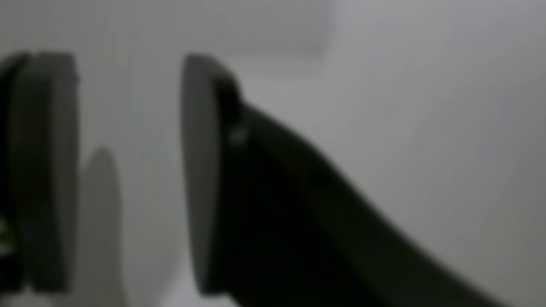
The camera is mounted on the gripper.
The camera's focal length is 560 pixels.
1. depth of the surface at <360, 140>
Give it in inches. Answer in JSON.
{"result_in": 6.9}
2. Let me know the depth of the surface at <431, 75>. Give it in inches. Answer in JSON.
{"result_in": 7.0}
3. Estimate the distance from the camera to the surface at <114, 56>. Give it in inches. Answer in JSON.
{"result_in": 5.9}
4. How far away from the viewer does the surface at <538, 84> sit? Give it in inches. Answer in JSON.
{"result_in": 7.3}
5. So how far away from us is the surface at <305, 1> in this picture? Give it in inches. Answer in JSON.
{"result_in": 6.4}
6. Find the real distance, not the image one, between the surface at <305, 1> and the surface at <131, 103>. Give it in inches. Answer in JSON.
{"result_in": 2.2}
